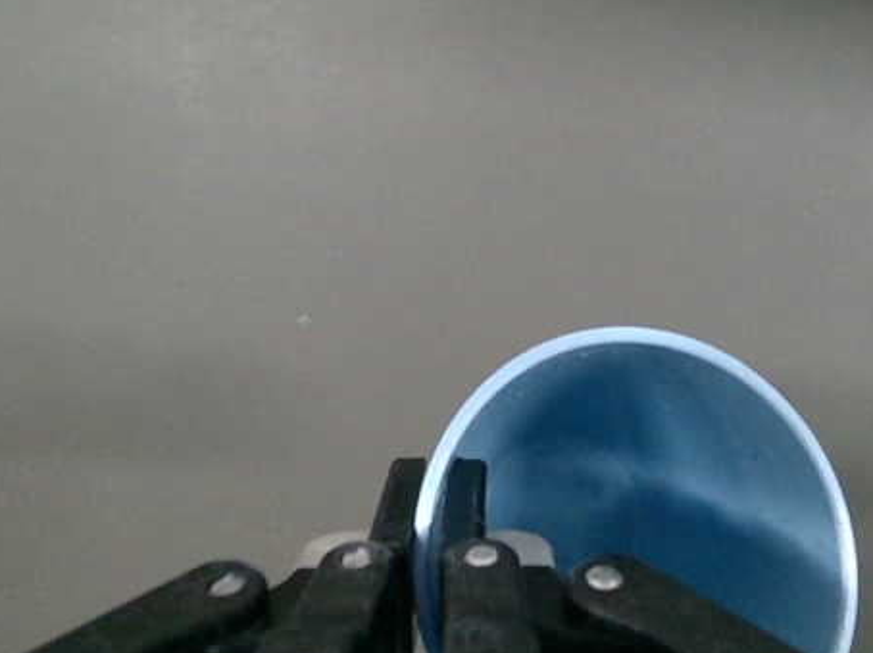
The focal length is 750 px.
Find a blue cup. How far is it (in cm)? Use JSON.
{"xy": [627, 438], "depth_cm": 19.9}
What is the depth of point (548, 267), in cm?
54.1
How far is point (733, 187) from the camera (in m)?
0.534
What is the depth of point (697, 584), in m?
0.182
